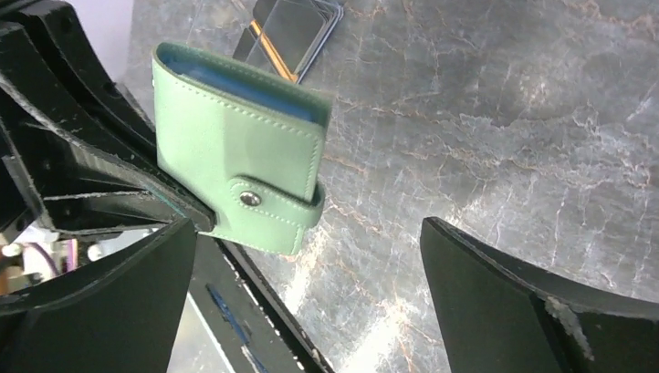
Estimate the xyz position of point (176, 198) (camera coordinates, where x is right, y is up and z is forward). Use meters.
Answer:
(-0.075, -0.006, 0.189)

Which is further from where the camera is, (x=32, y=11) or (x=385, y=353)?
(x=385, y=353)

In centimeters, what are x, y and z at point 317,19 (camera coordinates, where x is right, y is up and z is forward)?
(-1.0, 13.1, 30.6)

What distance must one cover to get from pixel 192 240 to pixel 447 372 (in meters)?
0.210

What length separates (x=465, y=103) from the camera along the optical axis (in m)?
0.240

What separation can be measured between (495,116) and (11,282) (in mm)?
1674

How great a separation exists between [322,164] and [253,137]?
0.182 metres

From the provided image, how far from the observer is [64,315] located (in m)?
0.068

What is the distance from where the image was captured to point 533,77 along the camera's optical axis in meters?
0.212

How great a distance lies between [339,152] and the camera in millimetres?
319

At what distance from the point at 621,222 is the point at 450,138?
0.319 feet

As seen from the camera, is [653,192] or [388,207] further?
[388,207]

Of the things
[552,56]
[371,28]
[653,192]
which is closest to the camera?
[653,192]

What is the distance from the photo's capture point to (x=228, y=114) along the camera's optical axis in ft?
0.485

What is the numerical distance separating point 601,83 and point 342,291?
23.0 centimetres

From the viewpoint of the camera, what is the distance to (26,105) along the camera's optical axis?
0.147m

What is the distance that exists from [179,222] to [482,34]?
196 millimetres

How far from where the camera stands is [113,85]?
0.613ft

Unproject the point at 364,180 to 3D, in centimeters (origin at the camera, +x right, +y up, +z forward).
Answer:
(2.6, 0.5, 30.3)

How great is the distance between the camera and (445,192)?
25.6cm

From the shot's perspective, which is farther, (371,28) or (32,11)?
(371,28)

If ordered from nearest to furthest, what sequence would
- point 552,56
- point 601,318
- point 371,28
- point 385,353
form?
point 601,318, point 552,56, point 371,28, point 385,353

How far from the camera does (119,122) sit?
182mm
